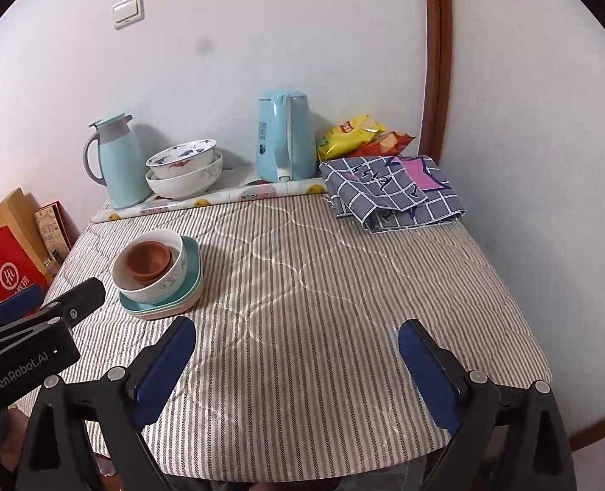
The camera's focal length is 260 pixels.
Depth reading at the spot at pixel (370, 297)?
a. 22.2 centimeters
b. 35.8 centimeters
b.
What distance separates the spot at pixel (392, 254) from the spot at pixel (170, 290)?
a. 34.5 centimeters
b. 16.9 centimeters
a.
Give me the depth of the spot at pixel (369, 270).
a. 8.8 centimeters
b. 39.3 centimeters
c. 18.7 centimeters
b.
